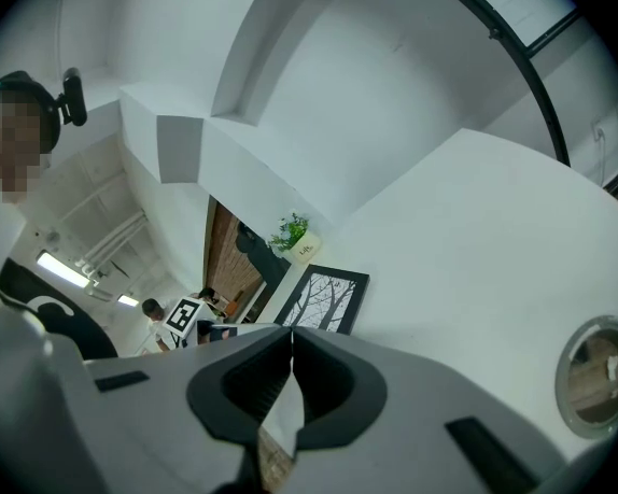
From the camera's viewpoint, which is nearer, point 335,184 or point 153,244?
point 335,184

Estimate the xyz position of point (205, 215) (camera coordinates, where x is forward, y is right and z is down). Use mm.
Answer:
(1124, -810, -251)

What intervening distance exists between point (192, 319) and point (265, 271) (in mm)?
988

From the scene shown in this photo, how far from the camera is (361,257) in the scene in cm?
32.5

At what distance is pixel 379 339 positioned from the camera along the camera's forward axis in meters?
0.162

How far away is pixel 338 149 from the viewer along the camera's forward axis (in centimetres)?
59.8

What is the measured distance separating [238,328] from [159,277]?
6033 mm

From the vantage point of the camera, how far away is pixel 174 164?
621 millimetres

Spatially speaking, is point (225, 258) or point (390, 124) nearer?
point (390, 124)

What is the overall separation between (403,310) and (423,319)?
0.093 feet

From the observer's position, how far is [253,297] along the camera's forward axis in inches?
54.55

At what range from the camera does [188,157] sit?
2.078 feet

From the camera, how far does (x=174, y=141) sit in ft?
1.714

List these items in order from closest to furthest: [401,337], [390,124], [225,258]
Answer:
[401,337] < [390,124] < [225,258]

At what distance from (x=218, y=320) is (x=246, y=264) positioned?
60.73 inches

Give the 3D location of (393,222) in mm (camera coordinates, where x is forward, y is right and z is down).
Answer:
(314, 173, -51)

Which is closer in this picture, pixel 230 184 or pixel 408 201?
pixel 408 201

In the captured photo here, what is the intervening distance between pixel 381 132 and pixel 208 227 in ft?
4.633

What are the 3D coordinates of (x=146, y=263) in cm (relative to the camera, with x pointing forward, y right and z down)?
(306.9, -417.0, 39.6)

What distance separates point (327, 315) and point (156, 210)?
7.974 ft

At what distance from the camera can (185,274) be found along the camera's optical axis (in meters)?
3.074

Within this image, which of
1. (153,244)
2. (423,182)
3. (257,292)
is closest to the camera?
(423,182)

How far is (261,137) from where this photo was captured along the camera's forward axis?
2.071 ft
